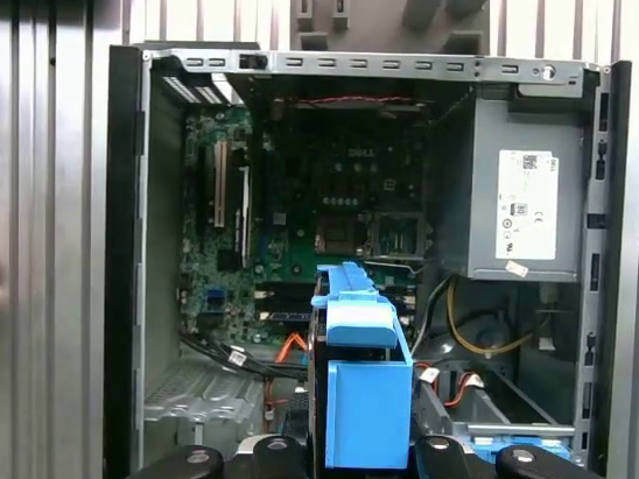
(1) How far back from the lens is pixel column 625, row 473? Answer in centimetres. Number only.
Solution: 49.9
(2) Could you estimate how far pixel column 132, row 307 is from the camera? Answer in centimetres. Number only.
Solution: 32.4
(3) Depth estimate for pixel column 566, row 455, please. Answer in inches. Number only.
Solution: 12.8
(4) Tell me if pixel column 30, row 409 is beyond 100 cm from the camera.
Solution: No.
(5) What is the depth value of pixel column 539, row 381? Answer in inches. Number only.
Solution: 16.2
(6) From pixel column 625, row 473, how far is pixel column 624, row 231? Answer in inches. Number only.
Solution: 10.4
